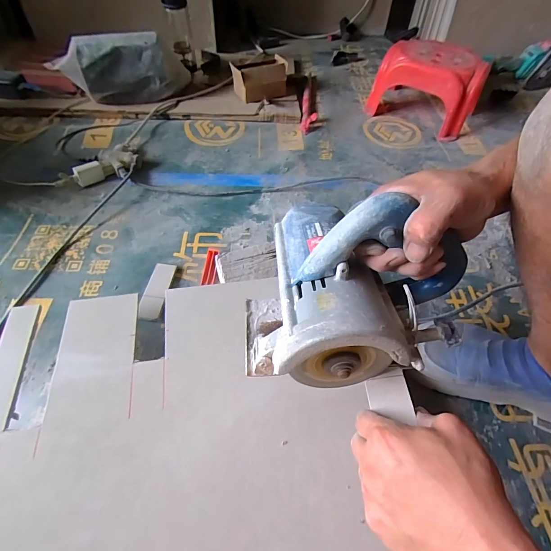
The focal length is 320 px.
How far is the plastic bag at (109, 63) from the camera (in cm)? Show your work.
Opposite edges: (47, 67), (179, 60)
True span ≈ 35.7 cm
Apparent span = √((179 − 47)² + (67 − 60)²) = 132 px
Depth = focal length × true span ÷ apparent span = 320 × 35.7 ÷ 132 = 86.5 cm
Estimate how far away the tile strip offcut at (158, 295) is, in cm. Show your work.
Opposite edges: (166, 264), (145, 320)
True span ≈ 10.4 cm
Apparent span = √((166 − 145)² + (320 − 264)²) = 60 px
Depth = focal length × true span ÷ apparent span = 320 × 10.4 ÷ 60 = 55.5 cm
